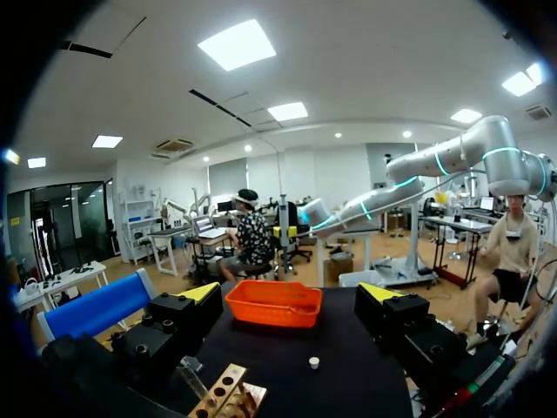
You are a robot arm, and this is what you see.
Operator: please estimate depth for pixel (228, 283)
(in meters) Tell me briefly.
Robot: Somewhere near 0.82 meters.
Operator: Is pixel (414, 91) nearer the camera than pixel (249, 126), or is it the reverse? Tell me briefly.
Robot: Pixel (414, 91), it seems.
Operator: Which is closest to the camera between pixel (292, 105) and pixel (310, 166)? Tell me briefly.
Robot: Pixel (292, 105), by the look of it.
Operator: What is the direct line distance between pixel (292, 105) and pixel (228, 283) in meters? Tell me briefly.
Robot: That's roughly 2.77 meters.
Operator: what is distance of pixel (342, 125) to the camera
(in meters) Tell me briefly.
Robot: 3.43 meters from the camera.
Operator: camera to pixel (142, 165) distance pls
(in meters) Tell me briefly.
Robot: Roughly 3.64 meters.
